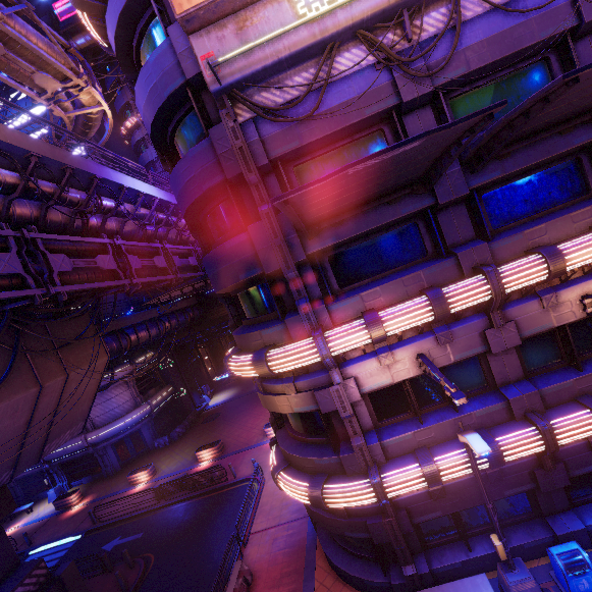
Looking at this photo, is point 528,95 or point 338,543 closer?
point 528,95

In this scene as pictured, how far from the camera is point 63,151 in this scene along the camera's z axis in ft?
42.7

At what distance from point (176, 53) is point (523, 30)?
9614 mm

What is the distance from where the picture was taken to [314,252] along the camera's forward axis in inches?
391

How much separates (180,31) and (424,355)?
38.1 ft

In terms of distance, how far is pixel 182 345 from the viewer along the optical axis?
140ft

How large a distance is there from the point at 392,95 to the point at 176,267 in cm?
1785

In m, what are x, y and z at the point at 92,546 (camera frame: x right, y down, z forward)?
(-13.11, 16.20, 21.63)

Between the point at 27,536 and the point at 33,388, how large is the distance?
19318 mm

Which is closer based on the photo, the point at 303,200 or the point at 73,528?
the point at 303,200

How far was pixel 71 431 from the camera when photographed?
1826 centimetres

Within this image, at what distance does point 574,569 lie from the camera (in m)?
8.75

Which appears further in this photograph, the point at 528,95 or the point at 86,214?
the point at 86,214

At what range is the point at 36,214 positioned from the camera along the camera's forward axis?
43.9 ft

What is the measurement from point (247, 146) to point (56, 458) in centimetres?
3616

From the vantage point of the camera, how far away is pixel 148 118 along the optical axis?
36.5 feet

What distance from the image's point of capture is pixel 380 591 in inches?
433

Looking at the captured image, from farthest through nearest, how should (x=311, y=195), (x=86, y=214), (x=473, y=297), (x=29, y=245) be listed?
(x=86, y=214) > (x=29, y=245) > (x=473, y=297) > (x=311, y=195)

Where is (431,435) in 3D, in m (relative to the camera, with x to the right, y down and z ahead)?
(4.29, 4.39, 10.11)

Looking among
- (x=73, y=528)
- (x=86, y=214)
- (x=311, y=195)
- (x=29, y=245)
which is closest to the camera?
(x=311, y=195)

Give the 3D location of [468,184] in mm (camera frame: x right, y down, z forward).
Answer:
(4967, -3192, 9178)

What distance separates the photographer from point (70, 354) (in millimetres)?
16383

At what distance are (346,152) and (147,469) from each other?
29158 millimetres
